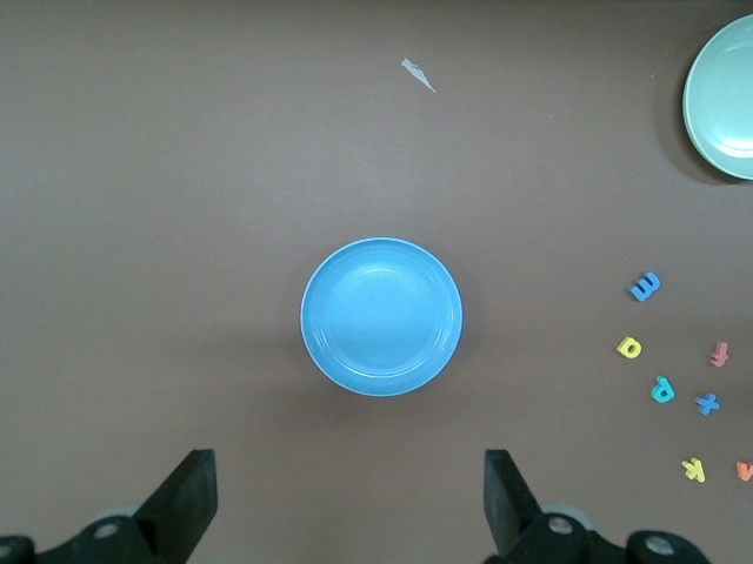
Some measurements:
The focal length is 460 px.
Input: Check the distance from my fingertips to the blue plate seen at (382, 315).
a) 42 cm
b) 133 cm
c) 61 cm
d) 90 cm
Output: a)
